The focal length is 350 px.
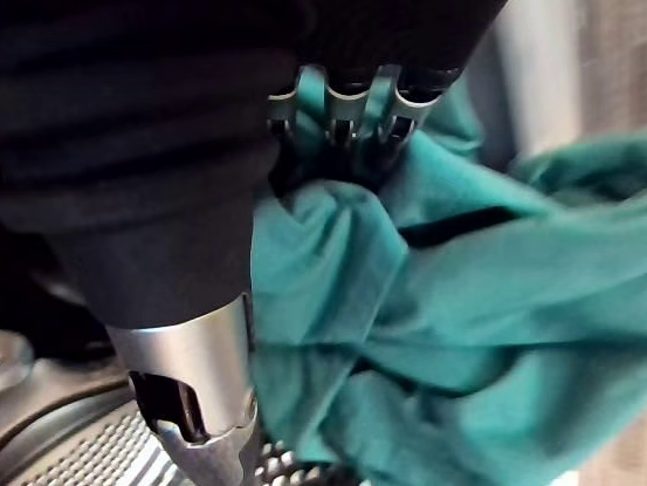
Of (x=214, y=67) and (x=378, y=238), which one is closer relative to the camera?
(x=214, y=67)

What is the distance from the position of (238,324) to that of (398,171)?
0.257 ft

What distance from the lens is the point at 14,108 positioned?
0.044 metres

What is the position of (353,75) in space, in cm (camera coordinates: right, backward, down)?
(0.7, -7.9, -3.7)

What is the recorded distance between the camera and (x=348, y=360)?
0.127m

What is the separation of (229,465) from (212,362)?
0.027m

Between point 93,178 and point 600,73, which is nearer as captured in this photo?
point 93,178

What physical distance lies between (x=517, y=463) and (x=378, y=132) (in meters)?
0.122

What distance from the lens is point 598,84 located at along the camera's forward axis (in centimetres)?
35.3

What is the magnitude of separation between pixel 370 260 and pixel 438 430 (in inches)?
2.75

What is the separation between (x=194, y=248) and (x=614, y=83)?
435 millimetres

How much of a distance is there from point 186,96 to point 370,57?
4.1cm

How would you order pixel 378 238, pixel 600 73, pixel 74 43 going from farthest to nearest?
pixel 600 73 → pixel 378 238 → pixel 74 43

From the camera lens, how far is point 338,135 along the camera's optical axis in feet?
0.377

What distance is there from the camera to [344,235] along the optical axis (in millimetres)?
117

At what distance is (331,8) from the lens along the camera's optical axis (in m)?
0.064

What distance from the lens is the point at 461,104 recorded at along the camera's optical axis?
13.8 cm

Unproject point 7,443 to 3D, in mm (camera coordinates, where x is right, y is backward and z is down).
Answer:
(-171, -176, 109)

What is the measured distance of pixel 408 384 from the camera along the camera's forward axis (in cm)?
13.2

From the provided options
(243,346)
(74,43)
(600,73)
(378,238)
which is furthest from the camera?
(600,73)

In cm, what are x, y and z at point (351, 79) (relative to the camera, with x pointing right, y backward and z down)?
(0.6, -8.2, -3.7)

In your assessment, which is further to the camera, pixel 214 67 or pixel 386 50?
pixel 386 50

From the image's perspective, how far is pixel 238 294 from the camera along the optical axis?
0.203 feet
